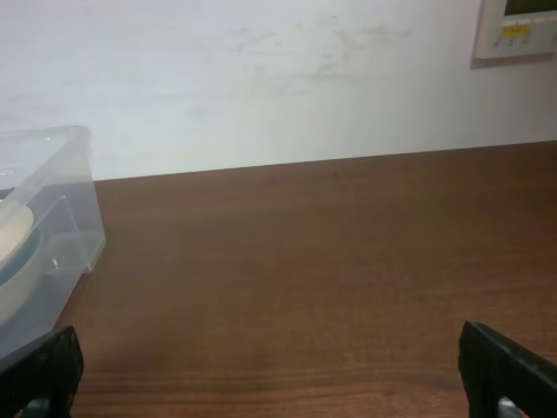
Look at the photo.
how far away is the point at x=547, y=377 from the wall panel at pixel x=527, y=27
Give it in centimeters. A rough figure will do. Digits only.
62
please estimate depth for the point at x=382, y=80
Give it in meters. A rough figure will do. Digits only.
0.57
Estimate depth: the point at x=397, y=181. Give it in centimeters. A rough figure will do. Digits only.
55
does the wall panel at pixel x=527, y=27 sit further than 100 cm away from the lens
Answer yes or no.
no
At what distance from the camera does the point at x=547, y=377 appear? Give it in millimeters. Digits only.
69
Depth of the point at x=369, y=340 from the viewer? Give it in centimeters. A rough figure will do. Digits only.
31
